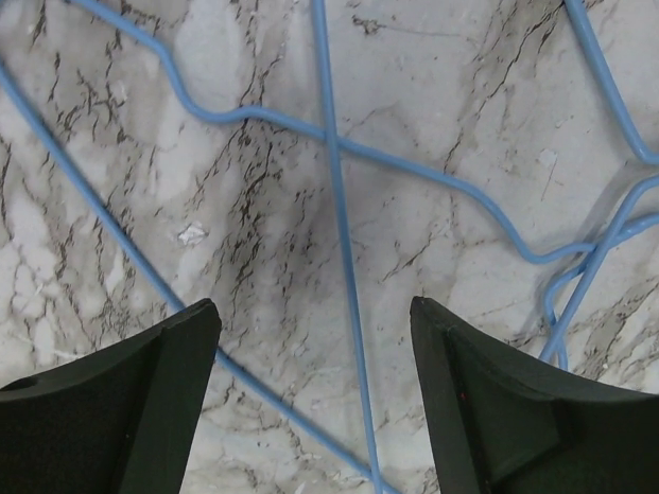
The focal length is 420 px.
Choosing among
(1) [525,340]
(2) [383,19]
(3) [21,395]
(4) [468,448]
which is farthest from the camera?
(1) [525,340]

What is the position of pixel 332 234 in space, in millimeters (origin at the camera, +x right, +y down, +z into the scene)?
(1, -5, 167)

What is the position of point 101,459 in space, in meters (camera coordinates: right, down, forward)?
(-0.041, 0.038, 0.074)

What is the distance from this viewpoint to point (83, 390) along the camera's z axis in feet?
0.23

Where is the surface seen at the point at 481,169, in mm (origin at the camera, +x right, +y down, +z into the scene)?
(59, -30, 160)

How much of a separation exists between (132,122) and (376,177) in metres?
0.09

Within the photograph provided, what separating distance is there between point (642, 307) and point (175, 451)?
0.20m

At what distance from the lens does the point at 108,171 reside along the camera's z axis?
0.505ft

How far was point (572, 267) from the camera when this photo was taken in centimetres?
17.8

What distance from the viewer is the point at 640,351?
197 mm

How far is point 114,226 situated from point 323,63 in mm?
98

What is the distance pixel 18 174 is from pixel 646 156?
237 millimetres

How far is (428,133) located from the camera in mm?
154

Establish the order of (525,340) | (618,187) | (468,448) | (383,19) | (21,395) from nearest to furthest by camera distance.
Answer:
(21,395) < (468,448) < (383,19) < (618,187) < (525,340)

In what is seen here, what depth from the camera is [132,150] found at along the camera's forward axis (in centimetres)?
15.1

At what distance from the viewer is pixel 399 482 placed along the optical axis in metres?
0.22

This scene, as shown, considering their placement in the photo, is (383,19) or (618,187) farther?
(618,187)

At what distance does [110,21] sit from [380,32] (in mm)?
87

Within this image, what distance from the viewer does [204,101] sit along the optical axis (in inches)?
5.77

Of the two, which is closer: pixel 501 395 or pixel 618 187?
pixel 501 395

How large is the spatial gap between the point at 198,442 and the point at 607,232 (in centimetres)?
21.0

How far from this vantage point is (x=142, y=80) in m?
0.14

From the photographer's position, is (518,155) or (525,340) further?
(525,340)
